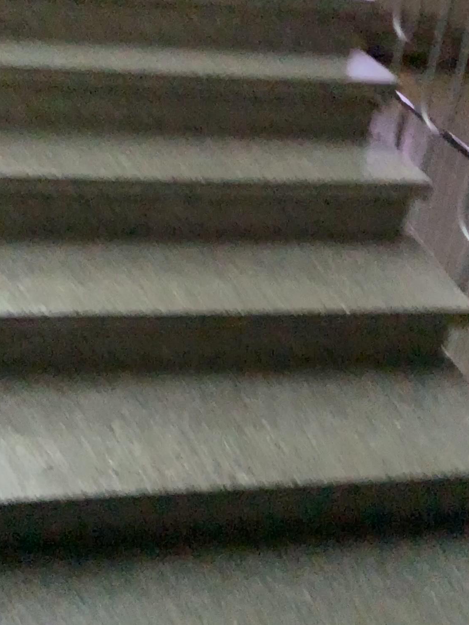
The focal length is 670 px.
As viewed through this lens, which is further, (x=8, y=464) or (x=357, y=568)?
(x=357, y=568)

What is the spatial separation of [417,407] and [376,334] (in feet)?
0.60

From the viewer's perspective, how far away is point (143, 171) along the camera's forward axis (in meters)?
1.49

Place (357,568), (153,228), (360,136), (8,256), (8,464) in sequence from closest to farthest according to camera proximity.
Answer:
1. (8,464)
2. (357,568)
3. (8,256)
4. (153,228)
5. (360,136)

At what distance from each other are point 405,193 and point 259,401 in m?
0.63

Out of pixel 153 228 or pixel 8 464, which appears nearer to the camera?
pixel 8 464

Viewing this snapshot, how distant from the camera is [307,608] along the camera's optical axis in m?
1.12

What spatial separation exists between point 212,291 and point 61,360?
34 centimetres

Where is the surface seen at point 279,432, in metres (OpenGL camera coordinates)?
(0.08, -0.22, -1.24)

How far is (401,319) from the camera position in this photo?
1425 mm

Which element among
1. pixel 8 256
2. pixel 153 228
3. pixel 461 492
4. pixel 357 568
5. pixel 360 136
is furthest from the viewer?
pixel 360 136

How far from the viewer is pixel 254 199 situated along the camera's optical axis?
153 cm

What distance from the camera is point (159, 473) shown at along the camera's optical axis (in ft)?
3.76

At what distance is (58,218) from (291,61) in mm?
806

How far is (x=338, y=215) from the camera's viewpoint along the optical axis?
159cm

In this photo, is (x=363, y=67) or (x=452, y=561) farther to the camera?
(x=363, y=67)

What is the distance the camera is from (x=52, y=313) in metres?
1.29

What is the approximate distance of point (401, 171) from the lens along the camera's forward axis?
160 centimetres

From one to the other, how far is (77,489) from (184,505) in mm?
189

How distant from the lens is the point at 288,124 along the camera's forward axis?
168 centimetres

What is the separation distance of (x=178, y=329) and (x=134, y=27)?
967 mm

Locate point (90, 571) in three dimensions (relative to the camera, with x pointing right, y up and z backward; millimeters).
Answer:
(-242, -433, -1121)

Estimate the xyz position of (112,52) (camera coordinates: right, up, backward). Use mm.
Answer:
(-318, 678, -1703)
